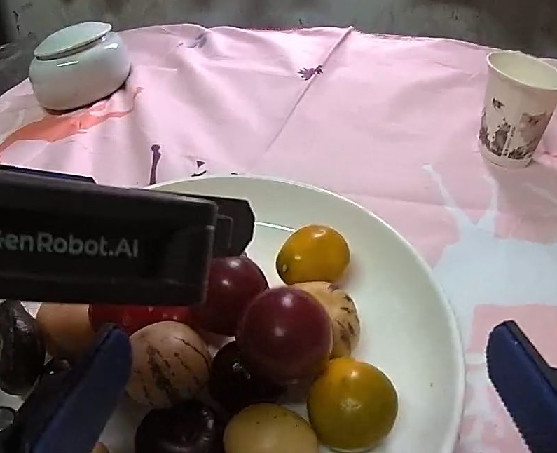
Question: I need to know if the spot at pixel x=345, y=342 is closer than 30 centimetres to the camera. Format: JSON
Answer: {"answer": true}

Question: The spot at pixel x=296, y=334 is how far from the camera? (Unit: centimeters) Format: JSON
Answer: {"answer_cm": 16.3}

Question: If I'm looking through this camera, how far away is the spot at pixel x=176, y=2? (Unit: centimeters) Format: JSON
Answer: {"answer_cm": 109.9}

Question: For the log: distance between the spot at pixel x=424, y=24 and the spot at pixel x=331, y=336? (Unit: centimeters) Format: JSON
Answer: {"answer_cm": 99.5}

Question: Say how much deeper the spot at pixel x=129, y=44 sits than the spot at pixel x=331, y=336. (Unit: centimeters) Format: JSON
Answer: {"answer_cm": 46.3}

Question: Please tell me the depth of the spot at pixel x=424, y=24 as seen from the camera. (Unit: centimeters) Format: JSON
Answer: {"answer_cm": 93.6}

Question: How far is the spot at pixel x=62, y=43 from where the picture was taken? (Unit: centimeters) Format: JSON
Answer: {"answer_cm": 45.2}

